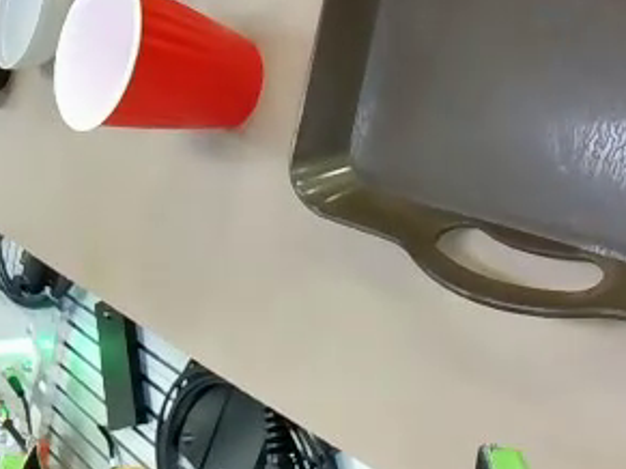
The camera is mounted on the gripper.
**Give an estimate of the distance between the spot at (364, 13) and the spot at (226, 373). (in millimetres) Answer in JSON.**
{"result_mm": 242}

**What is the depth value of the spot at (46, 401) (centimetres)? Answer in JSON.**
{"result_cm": 96.9}

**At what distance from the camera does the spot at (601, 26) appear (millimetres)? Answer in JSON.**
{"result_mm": 328}

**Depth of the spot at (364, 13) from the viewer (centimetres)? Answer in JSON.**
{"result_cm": 42.4}

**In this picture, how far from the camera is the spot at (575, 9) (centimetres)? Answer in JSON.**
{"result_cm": 33.8}

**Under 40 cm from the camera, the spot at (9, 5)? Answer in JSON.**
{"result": false}

